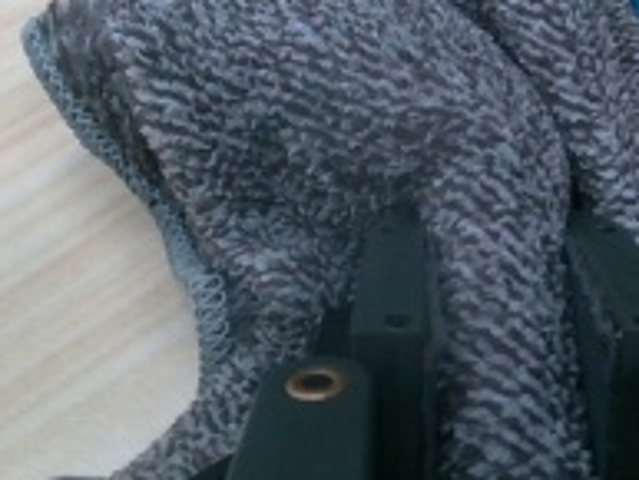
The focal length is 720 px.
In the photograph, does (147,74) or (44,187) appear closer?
(147,74)

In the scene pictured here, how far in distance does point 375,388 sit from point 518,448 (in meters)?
0.017

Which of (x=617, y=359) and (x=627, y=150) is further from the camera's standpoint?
(x=627, y=150)

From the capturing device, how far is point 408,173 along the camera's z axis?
0.291 ft

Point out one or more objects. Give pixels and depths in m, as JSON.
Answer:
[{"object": "cloth", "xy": [385, 127], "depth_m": 0.087}]

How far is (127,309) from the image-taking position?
0.132 metres

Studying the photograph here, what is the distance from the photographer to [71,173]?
146 millimetres

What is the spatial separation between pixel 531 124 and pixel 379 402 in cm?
4.2

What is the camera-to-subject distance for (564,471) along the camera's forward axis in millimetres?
73

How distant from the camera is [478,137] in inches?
3.43

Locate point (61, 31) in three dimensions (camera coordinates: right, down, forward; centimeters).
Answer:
(-3.5, -2.9, 10.4)

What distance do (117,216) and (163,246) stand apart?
1.2cm

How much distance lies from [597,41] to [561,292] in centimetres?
3.8

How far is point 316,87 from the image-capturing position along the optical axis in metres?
0.088

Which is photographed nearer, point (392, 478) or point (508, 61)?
point (392, 478)

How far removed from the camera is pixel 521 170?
0.284 feet

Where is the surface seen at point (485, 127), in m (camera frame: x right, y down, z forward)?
(0.021, -0.014, 0.087)

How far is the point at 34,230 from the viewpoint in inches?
5.59
